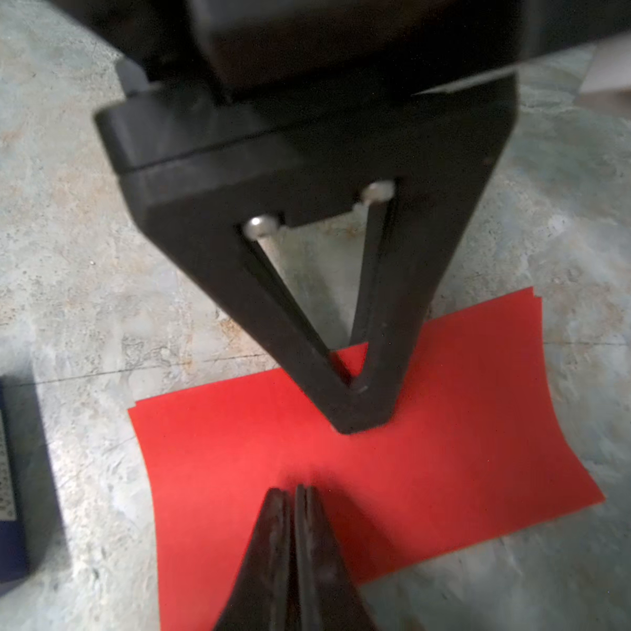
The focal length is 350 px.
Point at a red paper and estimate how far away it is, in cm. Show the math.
Position in the image: (468, 469)
Edge pixels: (155, 521), (550, 400)
Apparent span = √((550 - 155)² + (521 - 400)²) = 413 px
Physical span ≈ 12.0 cm
Depth = focal length · physical span / apparent span = 350 · 12.0 / 413 = 10.2 cm
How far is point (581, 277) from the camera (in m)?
0.13
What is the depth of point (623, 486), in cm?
9.8
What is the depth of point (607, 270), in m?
0.13
